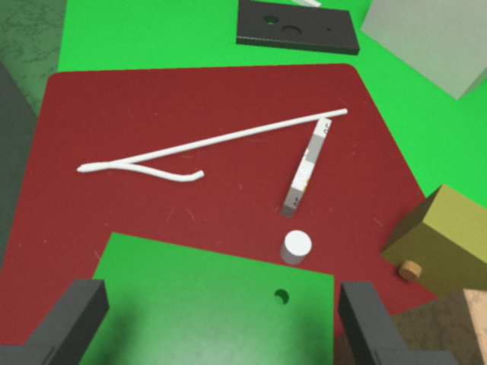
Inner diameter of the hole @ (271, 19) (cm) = 2.1
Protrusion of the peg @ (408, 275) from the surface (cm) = 0.9
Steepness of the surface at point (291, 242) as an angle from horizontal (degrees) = 0
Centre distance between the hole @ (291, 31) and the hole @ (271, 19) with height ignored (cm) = 3.6
